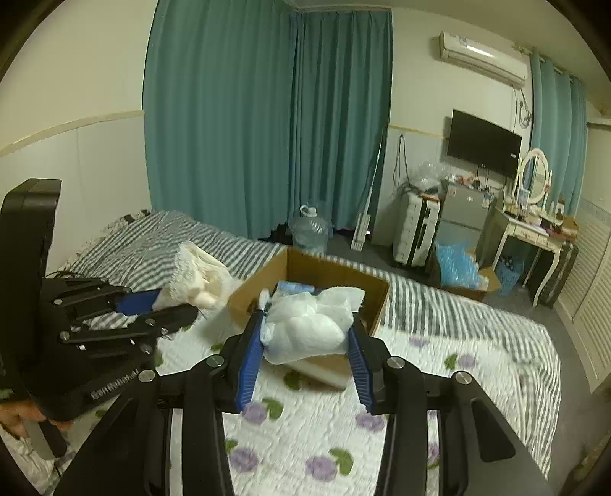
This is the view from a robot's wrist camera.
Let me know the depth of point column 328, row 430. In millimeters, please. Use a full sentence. Measured from the camera, point column 328, row 430 is 281 mm away.
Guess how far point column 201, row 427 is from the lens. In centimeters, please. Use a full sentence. The estimated depth of point column 201, row 427 from the camera is 4 cm.
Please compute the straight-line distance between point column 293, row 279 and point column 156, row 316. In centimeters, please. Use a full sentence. The direct distance between point column 293, row 279 and point column 156, row 316 works out to 38 cm.
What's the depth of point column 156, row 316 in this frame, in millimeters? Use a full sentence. The camera sees point column 156, row 316 at a depth of 134 mm.
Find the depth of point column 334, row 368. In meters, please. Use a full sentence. The z-distance from the camera to point column 334, row 368 is 0.30 m.
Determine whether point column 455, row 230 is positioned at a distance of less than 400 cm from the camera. yes
